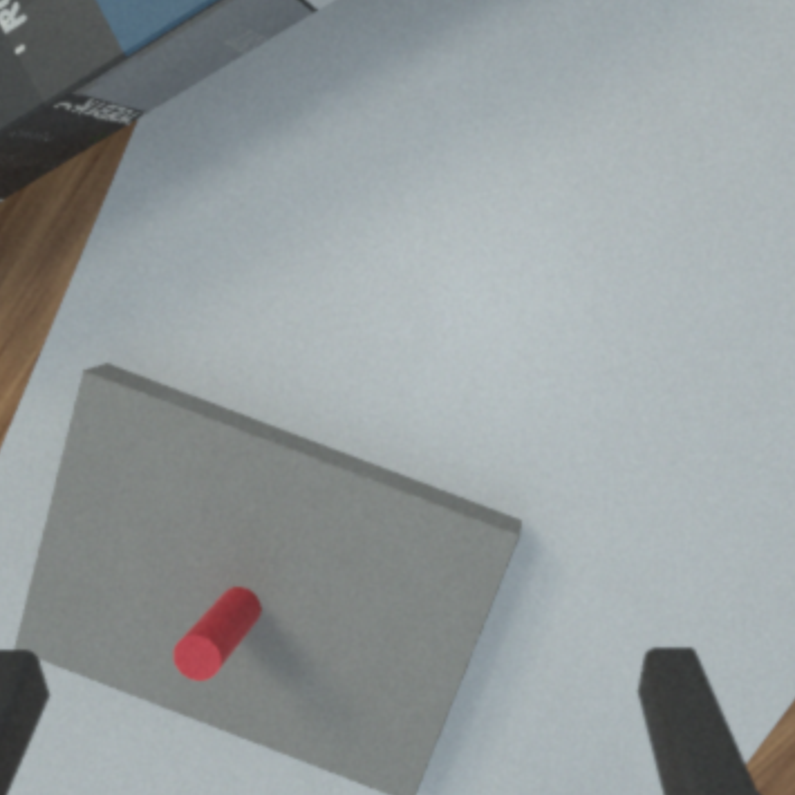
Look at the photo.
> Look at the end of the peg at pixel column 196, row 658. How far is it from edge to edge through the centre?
~0.5 inches.
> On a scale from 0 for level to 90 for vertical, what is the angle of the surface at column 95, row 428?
~0 deg.
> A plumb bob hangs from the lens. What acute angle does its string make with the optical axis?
~14 deg.
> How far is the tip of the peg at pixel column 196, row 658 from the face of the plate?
~1.3 inches.
